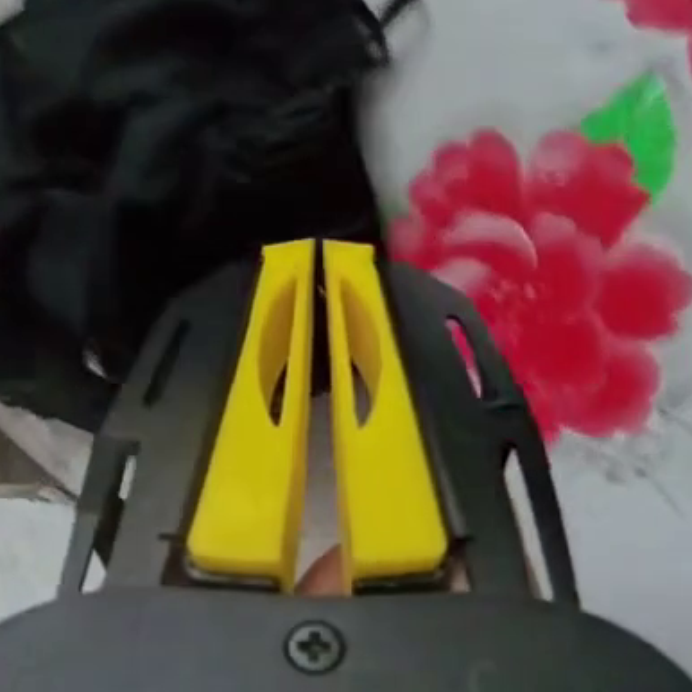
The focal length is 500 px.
Tell me if the spot at pixel <422, 40> is beyond 0.4 m from the camera.
A: No
B: Yes
A

Is the spot at pixel <239, 22> more distant from the camera than 0.1 m?
A: No
B: Yes
B

Looking at this photo, what's the depth of the spot at pixel <406, 540>?
A: 0.067 m
B: 0.287 m
C: 0.593 m
D: 0.139 m
A

